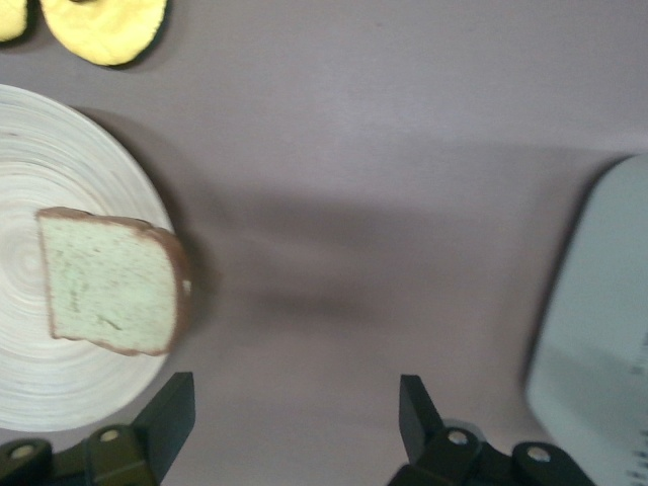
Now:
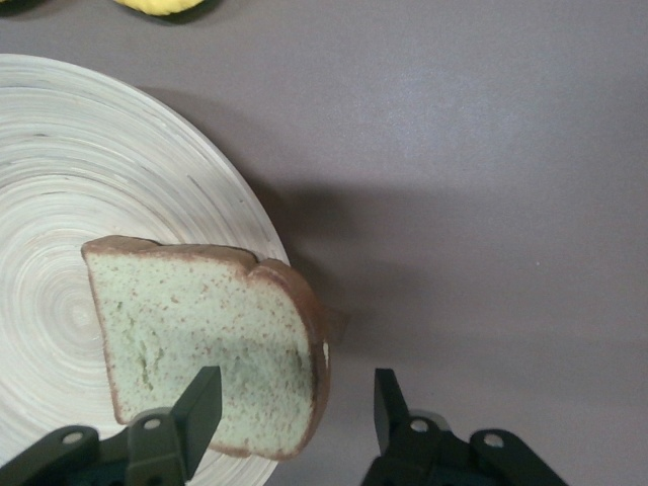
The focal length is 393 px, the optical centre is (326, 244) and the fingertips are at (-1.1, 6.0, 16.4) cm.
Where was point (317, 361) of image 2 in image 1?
[179, 290]
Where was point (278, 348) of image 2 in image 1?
[157, 282]
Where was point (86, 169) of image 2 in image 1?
[43, 160]
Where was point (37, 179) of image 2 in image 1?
[7, 164]
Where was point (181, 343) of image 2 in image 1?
[99, 279]
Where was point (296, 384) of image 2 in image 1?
[166, 304]
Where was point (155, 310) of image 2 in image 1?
[83, 256]
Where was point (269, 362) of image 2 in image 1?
[152, 291]
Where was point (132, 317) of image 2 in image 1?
[67, 261]
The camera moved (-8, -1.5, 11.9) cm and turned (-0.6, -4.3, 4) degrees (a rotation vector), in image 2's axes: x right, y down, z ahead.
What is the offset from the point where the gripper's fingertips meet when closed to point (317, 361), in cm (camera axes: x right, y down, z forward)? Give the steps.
Same point in image 1: (179, 290)
Lens distortion: small
Without the rotation = (179, 290) rotated by (0.6, 4.3, -4) degrees = (215, 294)
Parallax in x = 215 - 317 = -102 px
Pixels from centre = 215 - 326 = -111 px
Depth = (focal length × move right - pixels from centre × move ahead) / parallax = (393 × (-8) - (-111) × 11.9) / (-102) = (-3144 - (-1320.9)) / (-102) = -1823.1 / (-102) = 17.9 cm
Right of the camera = (x - centre x) × depth / focal length = (317 - 326) × 17.9 / 393 = -0.4 cm
Down from the camera = (y - centre y) × depth / focal length = (361 - 244) × 17.9 / 393 = 5.3 cm
From the fingertips = (right, down, depth) - fingertips = (-0.4, 5.3, 17.9) - (-1.1, 6.0, 16.4) = (0.7, -0.7, 1.5) cm
Between the fingers? maybe
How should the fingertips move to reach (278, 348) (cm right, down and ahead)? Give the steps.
Same point in image 1: (157, 282)
Lens distortion: small
Without the rotation = (157, 282) rotated by (0.6, 4.3, -4) degrees = (194, 287)
Parallax in x = 194 - 278 = -84 px
Pixels from centre = 194 - 326 = -132 px
Depth = (focal length × move right - pixels from centre × move ahead) / parallax = (393 × (-8) - (-132) × 11.9) / (-84) = (-3144 - (-1570.8)) / (-84) = -1573.2 / (-84) = 18.7 cm
Right of the camera = (x - centre x) × depth / focal length = (278 - 326) × 18.7 / 393 = -2.3 cm
Down from the camera = (y - centre y) × depth / focal length = (348 - 244) × 18.7 / 393 = 4.9 cm
From the fingertips = (right, down, depth) - fingertips = (-2.3, 4.9, 18.7) - (-1.1, 6.0, 16.4) = (-1.2, -1.1, 2.3) cm
Between the fingers? no
